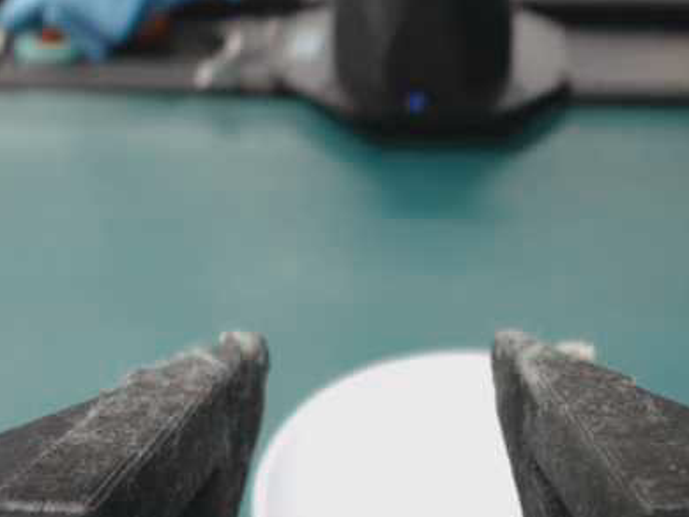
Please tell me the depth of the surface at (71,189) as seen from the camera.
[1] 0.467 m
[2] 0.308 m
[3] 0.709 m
[3]
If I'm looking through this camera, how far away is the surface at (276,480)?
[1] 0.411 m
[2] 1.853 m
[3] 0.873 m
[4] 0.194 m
[1]
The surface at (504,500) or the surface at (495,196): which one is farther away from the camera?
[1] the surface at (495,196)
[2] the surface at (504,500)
[1]
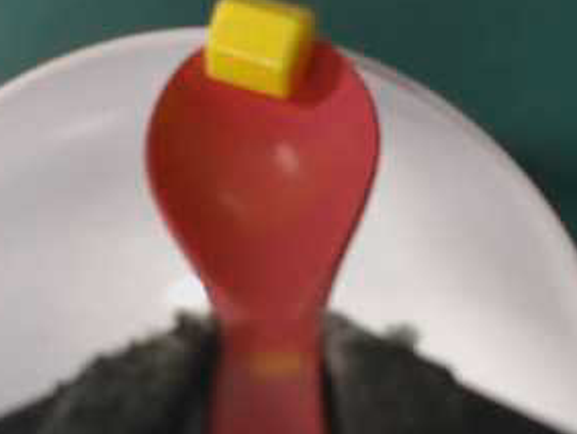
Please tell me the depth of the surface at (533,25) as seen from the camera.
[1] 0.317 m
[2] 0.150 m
[1]
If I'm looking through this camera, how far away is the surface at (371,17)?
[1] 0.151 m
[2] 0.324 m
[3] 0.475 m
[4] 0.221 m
[2]
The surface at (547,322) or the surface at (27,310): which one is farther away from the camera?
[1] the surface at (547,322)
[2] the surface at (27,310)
[2]
